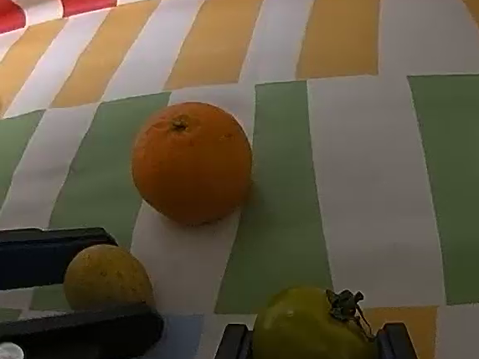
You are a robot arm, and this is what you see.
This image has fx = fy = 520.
Query: Estimate how far from the lens the small yellow fruit located at [104, 275] is. Answer in millimetres. Answer in JSON.
Result: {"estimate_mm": 138}
Query: What's the minimum gripper opening that fits around the small orange located at [192, 155], in millimetres? Answer in JSON.
Result: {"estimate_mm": 40}
Query: Find the distance between the small yellow fruit located at [104, 275] and the small orange located at [192, 155]. Answer in millimetres. Answer in JSON.
Result: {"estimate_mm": 46}
Query: Camera-wise, the green fruit located at [313, 347] or the small orange located at [192, 155], which is closer? Answer in JSON.
Result: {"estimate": "green fruit"}
